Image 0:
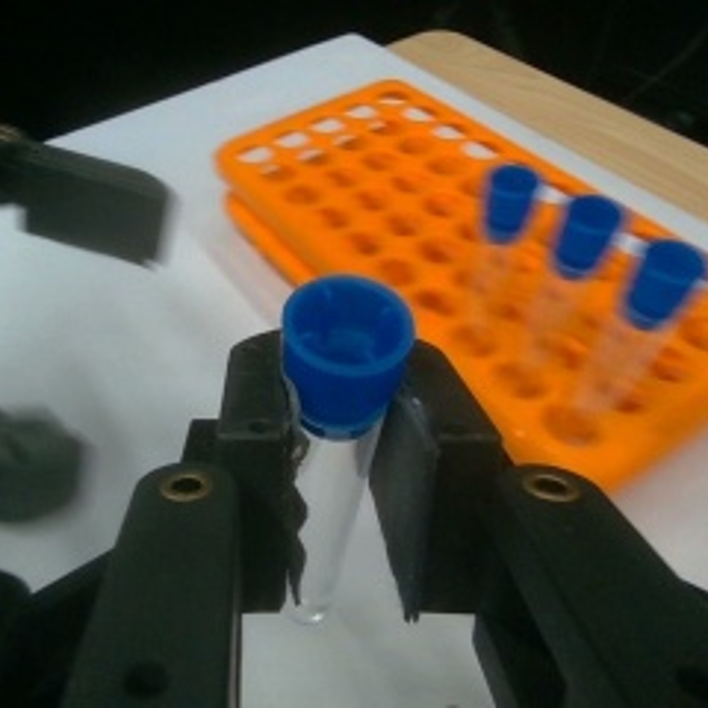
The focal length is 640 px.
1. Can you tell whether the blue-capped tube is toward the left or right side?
Right
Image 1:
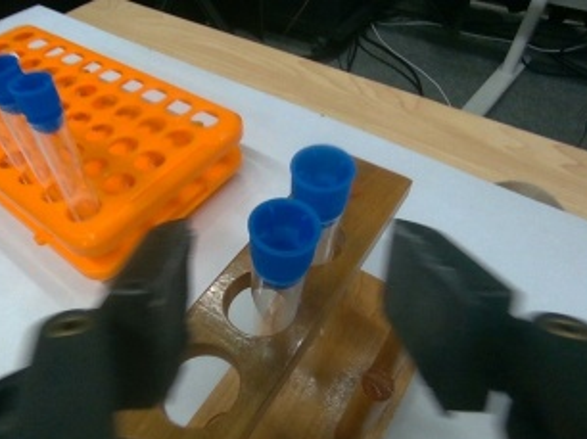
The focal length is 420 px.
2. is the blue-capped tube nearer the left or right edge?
Left
